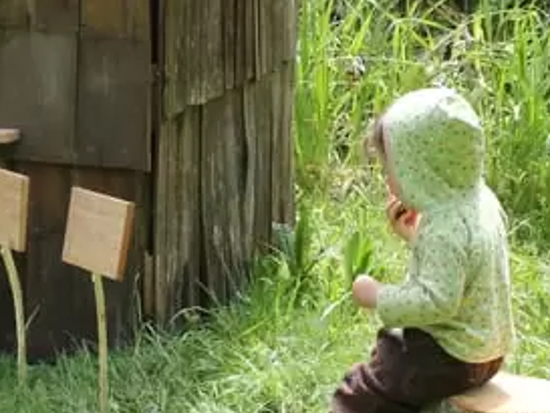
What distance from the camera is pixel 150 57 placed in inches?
237

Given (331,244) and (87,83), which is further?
(331,244)

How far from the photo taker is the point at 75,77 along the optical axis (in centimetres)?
610

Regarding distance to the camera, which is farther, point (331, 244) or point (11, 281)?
point (331, 244)

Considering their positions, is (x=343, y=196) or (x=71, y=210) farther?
(x=343, y=196)

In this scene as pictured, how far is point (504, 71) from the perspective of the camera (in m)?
8.12

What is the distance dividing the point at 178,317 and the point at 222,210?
487 millimetres

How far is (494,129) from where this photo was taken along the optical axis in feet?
26.2

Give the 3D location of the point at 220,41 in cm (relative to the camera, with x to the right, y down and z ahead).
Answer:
(-19, -58, 648)

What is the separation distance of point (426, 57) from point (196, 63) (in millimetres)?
2494

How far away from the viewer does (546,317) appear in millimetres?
6585

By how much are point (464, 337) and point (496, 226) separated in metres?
0.30

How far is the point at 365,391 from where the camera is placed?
471 centimetres

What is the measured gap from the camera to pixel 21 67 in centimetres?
616

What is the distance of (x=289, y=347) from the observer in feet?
20.2

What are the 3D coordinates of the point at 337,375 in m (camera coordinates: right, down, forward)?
(0.20, 0.54, 5.91)

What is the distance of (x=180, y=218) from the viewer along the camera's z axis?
6.31 metres

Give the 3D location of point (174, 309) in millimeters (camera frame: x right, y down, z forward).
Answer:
(-342, 349, 6321)

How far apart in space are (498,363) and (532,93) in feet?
10.5

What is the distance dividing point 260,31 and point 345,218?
104 centimetres

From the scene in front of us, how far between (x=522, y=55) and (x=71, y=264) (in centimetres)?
272
